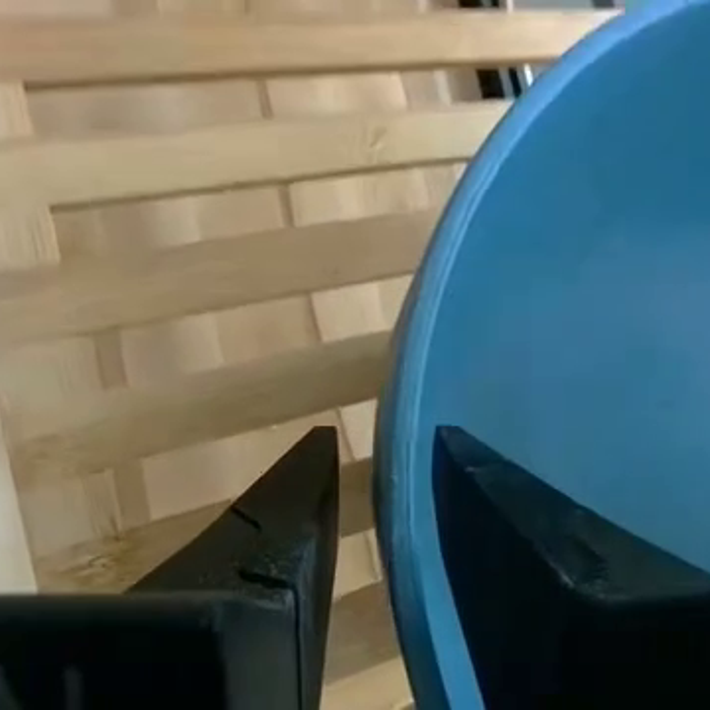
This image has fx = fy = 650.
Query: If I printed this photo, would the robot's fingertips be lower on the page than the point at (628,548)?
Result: no
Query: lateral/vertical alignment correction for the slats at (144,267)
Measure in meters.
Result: 0.050 m left, then 0.026 m up
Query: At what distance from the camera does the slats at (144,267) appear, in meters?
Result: 0.132 m
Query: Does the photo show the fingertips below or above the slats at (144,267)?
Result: below
